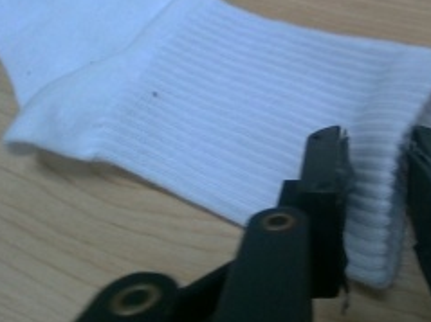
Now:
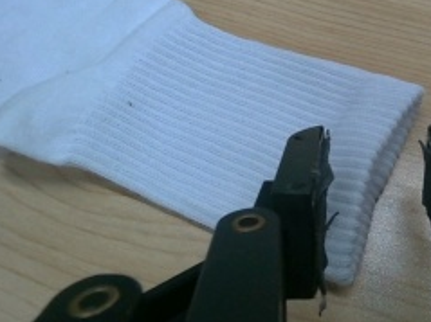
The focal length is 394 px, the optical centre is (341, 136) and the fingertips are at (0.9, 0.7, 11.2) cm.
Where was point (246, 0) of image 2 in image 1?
out of view
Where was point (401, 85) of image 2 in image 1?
out of view
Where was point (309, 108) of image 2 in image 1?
[339, 93]
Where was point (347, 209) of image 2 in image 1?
[375, 205]
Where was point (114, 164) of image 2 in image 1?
[141, 159]
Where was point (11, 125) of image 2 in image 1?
[38, 120]
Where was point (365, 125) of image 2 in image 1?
[394, 105]
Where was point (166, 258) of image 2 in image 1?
[197, 254]
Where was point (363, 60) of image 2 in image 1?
[398, 37]
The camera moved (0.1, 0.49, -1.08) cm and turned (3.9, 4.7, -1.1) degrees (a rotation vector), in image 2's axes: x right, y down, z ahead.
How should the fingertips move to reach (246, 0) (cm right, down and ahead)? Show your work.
In image 1: out of view, so can't triangulate
Estimated depth ≈ 16.8 cm
Right of the camera = (x − centre x) × depth ÷ focal length = (246 − 341) × 16.8 ÷ 394 = -4.1 cm
Down from the camera = (y − centre y) × depth ÷ focal length = (0 − 136) × 16.8 ÷ 394 = -5.8 cm
Offset = (right, down, depth) − fingertips = (-4.1, -5.8, 16.8) − (0.9, 0.7, 11.2) = (-5.0, -6.5, 5.6) cm
Would the fingertips close on that exact spot? no
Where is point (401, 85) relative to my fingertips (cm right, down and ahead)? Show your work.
In image 1: out of view, so can't triangulate
Estimated depth ≈ 13.7 cm
Right of the camera = (x − centre x) × depth ÷ focal length = (401 − 341) × 13.7 ÷ 394 = 2.1 cm
Down from the camera = (y − centre y) × depth ÷ focal length = (85 − 136) × 13.7 ÷ 394 = -1.8 cm
Offset = (right, down, depth) − fingertips = (2.1, -1.8, 13.7) − (0.9, 0.7, 11.2) = (1.2, -2.5, 2.5) cm
Would the fingertips close on that exact spot? no
